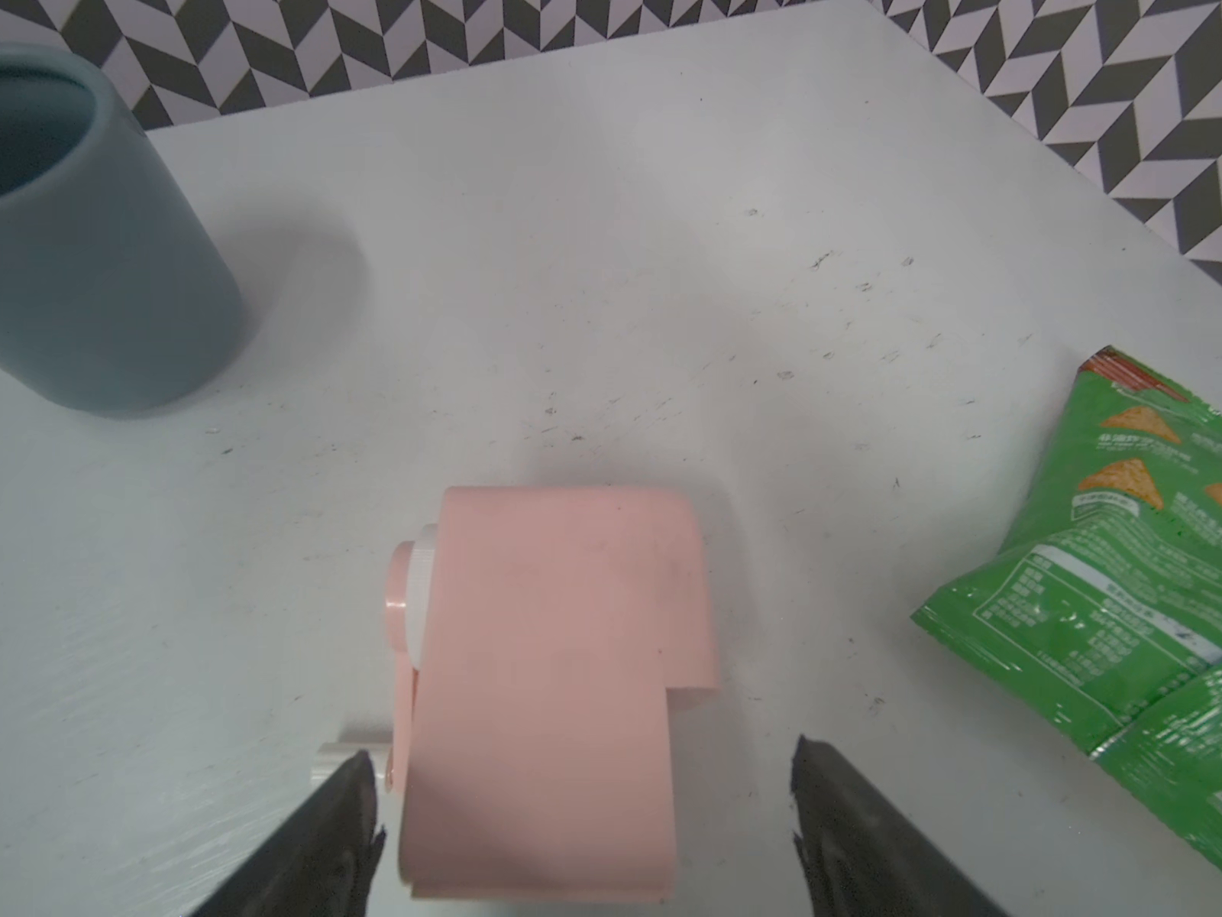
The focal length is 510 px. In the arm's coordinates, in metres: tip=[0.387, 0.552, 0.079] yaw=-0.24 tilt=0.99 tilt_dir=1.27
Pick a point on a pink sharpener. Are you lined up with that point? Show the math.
Pink sharpener: at (553, 635)
Spot straight below the gripper: (570, 772)
Gap right in the picture ≈ -0.003 m
Gap up in the picture ≈ 0.024 m
Picture right, in the arm's axes = (cos(yaw), sin(yaw)) = (cos(-0.24), sin(-0.24)) = (0.971, -0.238)
Picture up, in the arm's axes = (-sin(yaw), cos(yaw)) = (0.238, 0.971)
Move = gap right × picture right + gap up × picture up = -0.003 × (0.971, -0.238) + 0.024 × (0.238, 0.971) = (0.003, 0.024) m
Target = tip + move = (0.387, 0.552) + (0.003, 0.024) = (0.390, 0.576) m
Length of the move = √(0.003² + 0.024²) = 0.024 m
Lined up (within 0.02 m)? 0.024 ≥ 0.02, so no
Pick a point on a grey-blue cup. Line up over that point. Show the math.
Grey-blue cup: at (45, 277)
Spot straight below the gripper: (570, 772)
Gap right in the picture ≈ -0.145 m
Gap up in the picture ≈ 0.112 m
Picture right, in the arm's axes = (cos(yaw), sin(yaw)) = (cos(-0.24), sin(-0.24)) = (0.971, -0.238)
Picture up, in the arm's axes = (-sin(yaw), cos(yaw)) = (0.238, 0.971)
Move = gap right × picture right + gap up × picture up = -0.145 × (0.971, -0.238) + 0.112 × (0.238, 0.971) = (-0.114, 0.143) m
Target = tip + move = (0.387, 0.552) + (-0.114, 0.143) = (0.273, 0.695) m
Length of the move = √((-0.114)² + 0.143²) = 0.183 m
Lined up before moving (within 0.02 m)? 0.183 ≥ 0.02, so no
